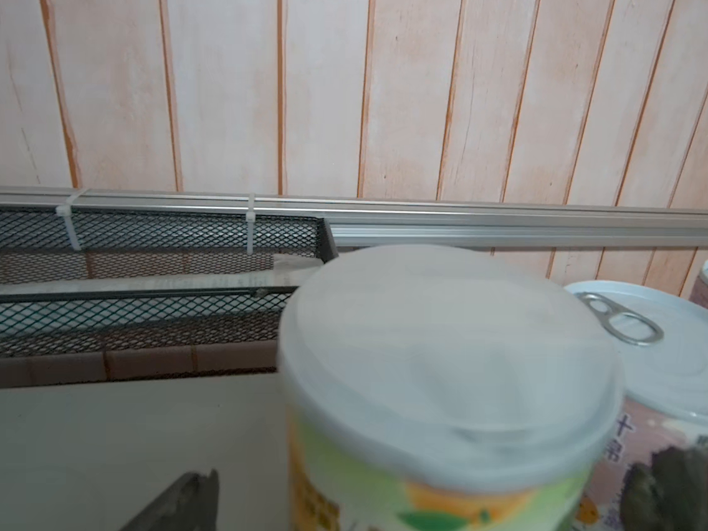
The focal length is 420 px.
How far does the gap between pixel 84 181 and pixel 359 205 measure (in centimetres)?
19.6

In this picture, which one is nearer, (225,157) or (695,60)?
(225,157)

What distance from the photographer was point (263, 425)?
18.2cm

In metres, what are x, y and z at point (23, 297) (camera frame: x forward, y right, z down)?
(0.210, -0.144, 0.013)

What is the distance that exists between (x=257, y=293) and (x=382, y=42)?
212mm

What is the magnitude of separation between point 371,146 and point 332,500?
304 mm

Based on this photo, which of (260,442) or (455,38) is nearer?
(260,442)

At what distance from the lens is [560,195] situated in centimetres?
40.0

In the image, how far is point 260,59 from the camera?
0.315 m

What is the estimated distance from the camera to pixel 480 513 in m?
0.068

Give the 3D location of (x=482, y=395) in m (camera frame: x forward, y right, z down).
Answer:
(0.073, 0.023, 0.022)

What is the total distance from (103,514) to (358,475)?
118mm

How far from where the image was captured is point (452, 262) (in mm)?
114

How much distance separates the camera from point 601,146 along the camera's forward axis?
38.5cm

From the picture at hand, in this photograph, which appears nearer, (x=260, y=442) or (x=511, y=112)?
(x=260, y=442)

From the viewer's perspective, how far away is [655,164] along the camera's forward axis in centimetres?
40.2

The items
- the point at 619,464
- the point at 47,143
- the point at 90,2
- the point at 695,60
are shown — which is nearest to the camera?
the point at 619,464

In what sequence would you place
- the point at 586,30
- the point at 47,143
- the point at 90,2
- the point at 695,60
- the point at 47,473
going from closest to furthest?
the point at 47,473
the point at 90,2
the point at 47,143
the point at 586,30
the point at 695,60

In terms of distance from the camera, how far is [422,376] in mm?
77

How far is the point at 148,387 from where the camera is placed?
0.654ft

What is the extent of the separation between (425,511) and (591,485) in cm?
9.3

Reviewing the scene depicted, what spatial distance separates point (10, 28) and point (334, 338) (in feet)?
1.068

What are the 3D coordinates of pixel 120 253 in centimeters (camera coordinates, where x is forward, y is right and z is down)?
(30.8, -15.3, -0.9)
